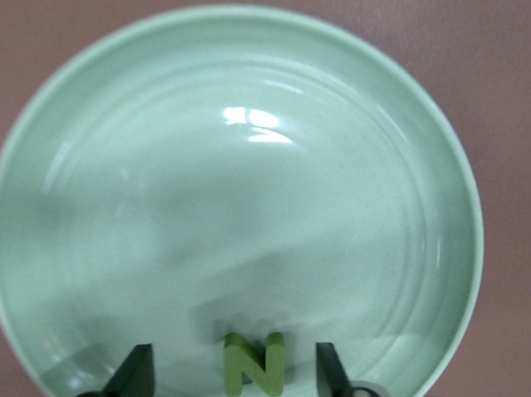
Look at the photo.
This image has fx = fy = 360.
Query: The gripper should point straight at the small green letter at (242, 359). How far must it move in each in-plane direction? Roughly is fine.
Result: Right 3 millimeters / down 6 millimeters
Query: Relative to the claw's center line in the wrist camera, how far up or down is the pale green plate at (230, 168)? Roughly is fine.
Result: Up 85 millimeters
Query: What forward advance puts the fingertips level with the small green letter at (242, 359)? Roughly is fine.
Result: 9 millimeters
